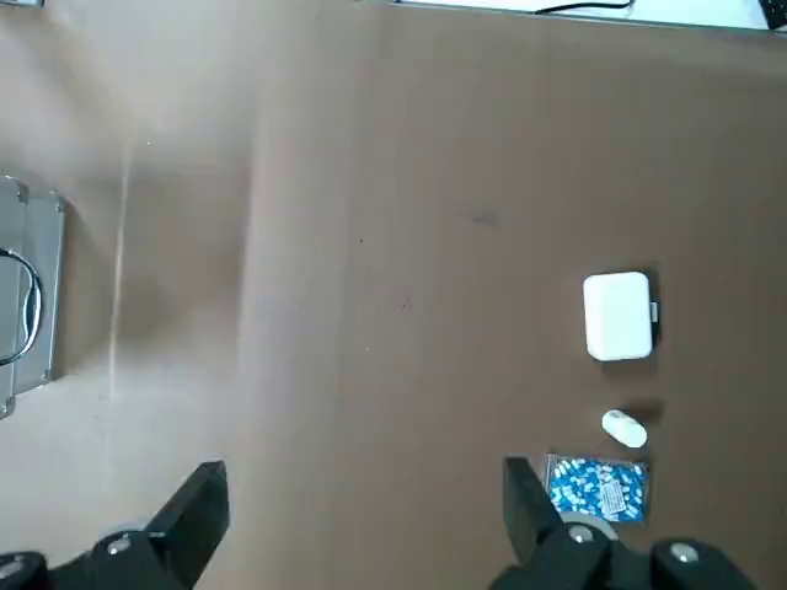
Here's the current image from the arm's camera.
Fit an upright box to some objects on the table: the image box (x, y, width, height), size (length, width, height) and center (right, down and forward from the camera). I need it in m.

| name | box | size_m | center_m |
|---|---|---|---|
| white plastic box | [583, 272, 74, 89] | [0.109, 0.082, 0.035] | [0.284, 0.026, 0.601] |
| small white bottle | [601, 409, 47, 40] | [0.035, 0.033, 0.055] | [0.289, 0.168, 0.598] |

